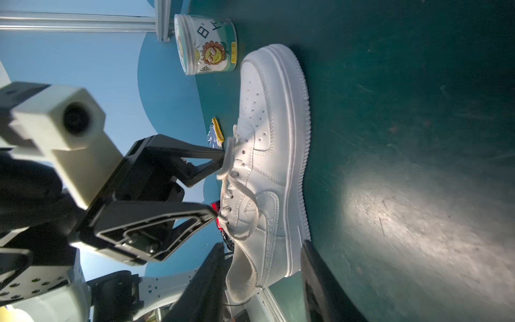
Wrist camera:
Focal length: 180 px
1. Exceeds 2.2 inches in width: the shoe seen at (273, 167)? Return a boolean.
true
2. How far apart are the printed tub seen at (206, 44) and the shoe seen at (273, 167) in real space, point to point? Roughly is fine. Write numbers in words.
eight inches
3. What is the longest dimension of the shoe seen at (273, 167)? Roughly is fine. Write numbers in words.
ten inches
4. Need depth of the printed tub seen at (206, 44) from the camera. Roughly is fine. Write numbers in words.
eleven inches
